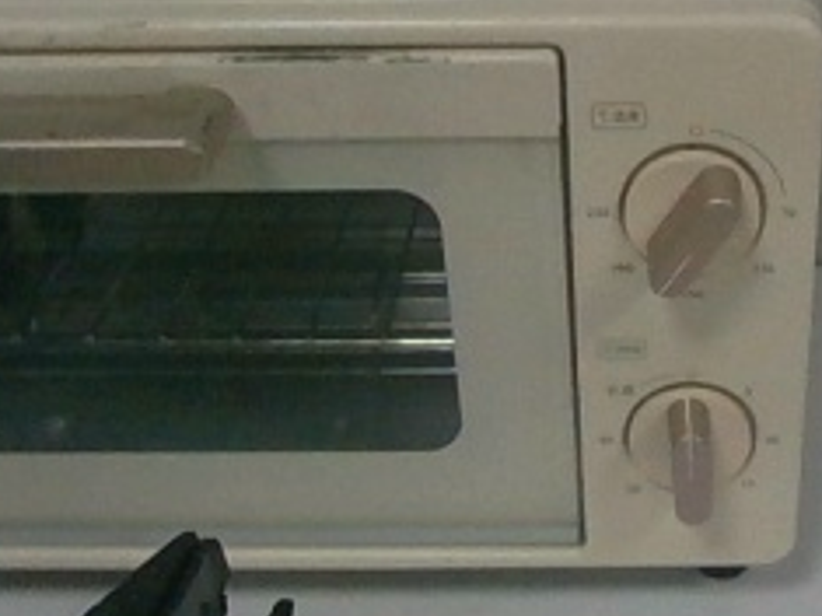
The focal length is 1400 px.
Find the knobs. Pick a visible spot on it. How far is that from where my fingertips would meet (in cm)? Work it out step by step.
Where the fingertips would meet: at (731, 543), depth ≈ 10.0 cm
Knobs: at (704, 225), depth ≈ 34.7 cm
Ahead = object depth − fingertip depth = 34.7 − 10.0 = 24.7 cm
Right of the fingertips ≈ 1.3 cm
Down from the fingertips ≈ -2.4 cm
Straight-line distance = √(ahead² + right² + down²) = √(24.7² + 1.3² + (-2.4)²) = 24.9 cm
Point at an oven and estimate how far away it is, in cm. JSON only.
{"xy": [166, 180], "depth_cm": 31.7}
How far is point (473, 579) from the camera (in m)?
0.459
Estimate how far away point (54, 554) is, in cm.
42.0
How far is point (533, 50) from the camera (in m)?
0.333
